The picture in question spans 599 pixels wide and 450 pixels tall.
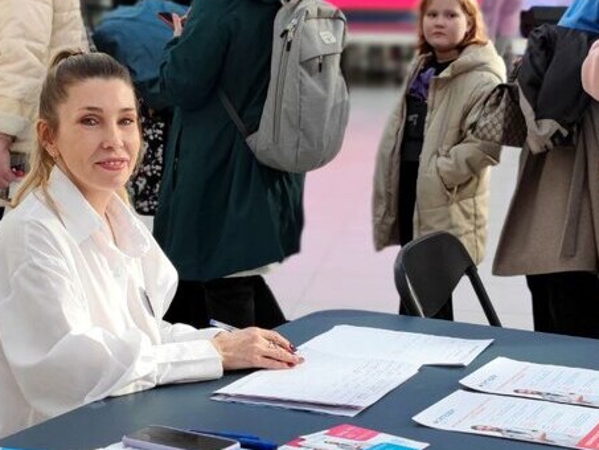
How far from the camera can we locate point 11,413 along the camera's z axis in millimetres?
2394

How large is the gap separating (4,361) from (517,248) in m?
1.83

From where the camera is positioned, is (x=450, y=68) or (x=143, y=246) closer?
(x=143, y=246)

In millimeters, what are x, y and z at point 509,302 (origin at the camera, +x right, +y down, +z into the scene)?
(877, 323, 6049)

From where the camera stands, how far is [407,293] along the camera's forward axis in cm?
292

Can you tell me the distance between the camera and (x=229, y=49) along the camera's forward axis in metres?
3.85

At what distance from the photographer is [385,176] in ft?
14.4

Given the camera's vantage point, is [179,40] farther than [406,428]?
Yes

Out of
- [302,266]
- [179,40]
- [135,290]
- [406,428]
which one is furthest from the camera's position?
[302,266]

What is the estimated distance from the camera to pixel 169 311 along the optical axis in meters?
4.28

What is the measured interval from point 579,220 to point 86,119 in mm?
1688

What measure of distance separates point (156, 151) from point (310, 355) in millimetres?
1908

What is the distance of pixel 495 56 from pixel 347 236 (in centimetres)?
319

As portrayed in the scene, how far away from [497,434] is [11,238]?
84 centimetres

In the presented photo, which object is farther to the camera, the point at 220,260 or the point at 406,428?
the point at 220,260

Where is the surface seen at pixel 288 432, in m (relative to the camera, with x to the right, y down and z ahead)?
(-0.02, 0.30, 2.07)

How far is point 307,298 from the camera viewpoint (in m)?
6.03

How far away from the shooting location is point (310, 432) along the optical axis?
2.08 meters

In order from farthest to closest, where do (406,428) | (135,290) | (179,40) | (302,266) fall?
(302,266), (179,40), (135,290), (406,428)

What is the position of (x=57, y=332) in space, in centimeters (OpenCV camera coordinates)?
(-38, 17, 226)

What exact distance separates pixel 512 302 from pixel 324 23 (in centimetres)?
249

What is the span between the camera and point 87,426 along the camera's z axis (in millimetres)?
2072

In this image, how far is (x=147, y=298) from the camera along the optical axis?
2573mm
